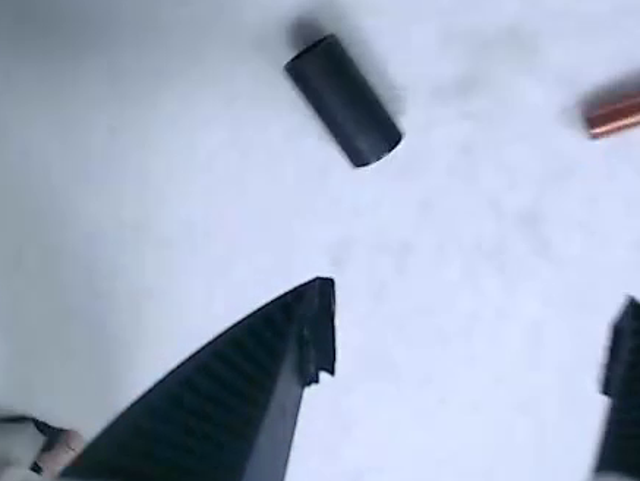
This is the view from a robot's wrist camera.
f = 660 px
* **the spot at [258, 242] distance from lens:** 8.2 inches
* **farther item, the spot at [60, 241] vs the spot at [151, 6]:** The spot at [60, 241]
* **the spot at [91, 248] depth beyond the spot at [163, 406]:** 4.5 inches
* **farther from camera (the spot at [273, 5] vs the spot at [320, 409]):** The spot at [320, 409]
